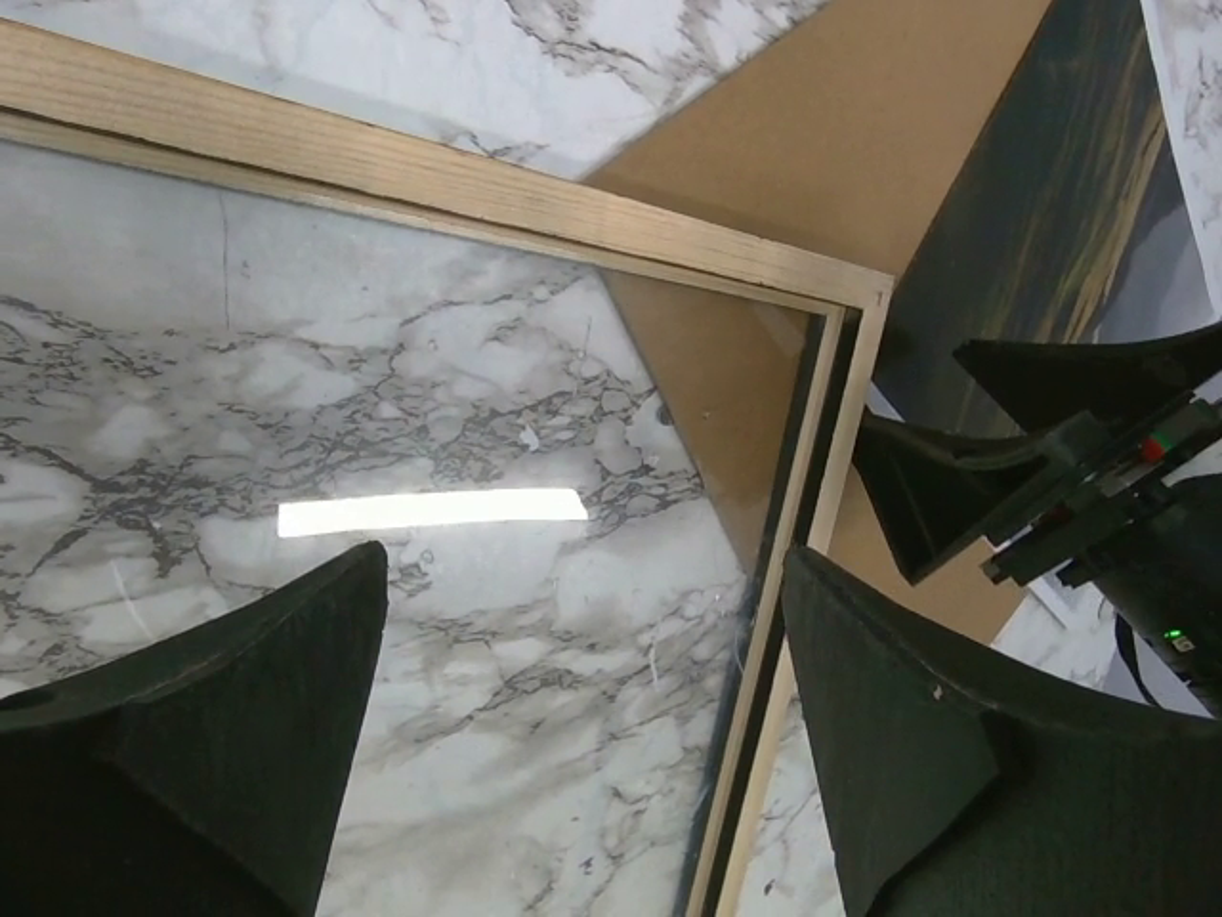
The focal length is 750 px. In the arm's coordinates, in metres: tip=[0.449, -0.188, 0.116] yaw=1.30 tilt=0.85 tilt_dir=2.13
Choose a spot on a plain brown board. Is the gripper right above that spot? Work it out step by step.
Plain brown board: pixel (829, 148)
Going straight down, the gripper lands at: (397, 459)
Gap right in the image ~ 0.178 m
Gap up in the image ~ 0.099 m
Image right, in the arm's axes = (cos(yaw), sin(yaw)) = (cos(1.30), sin(1.30)) = (0.267, 0.964)
Image up, in the arm's axes = (-sin(yaw), cos(yaw)) = (-0.964, 0.267)
Move = gap right * image right + gap up * image up = 0.178 * (0.267, 0.964) + 0.099 * (-0.964, 0.267) = (-0.048, 0.198) m
Target = tip + move = (0.449, -0.188) + (-0.048, 0.198) = (0.401, 0.010) m
Length of the move = sqrt((-0.048)**2 + 0.198**2) = 0.204 m
Lined up (within 0.02 m)? 0.204 >= 0.02, so no
